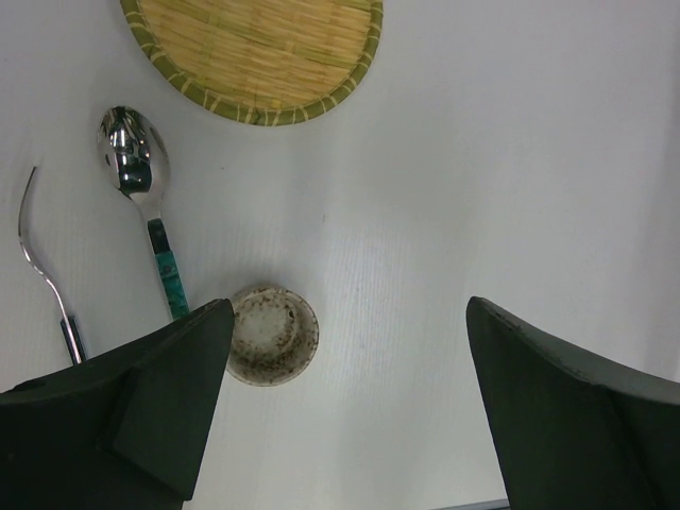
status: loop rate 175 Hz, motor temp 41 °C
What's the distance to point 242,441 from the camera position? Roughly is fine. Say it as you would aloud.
thirteen inches
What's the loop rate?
175 Hz
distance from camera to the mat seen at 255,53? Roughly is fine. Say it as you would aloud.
twelve inches
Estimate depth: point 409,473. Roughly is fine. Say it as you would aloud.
fifteen inches
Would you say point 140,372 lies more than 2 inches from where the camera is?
yes
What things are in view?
A round woven bamboo tray, a spoon, another thin metal utensil seen side-on, a small round speckled dish and two dark gripper fingers on a white surface.
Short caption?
Tableware on a white surface
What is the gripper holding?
Nothing
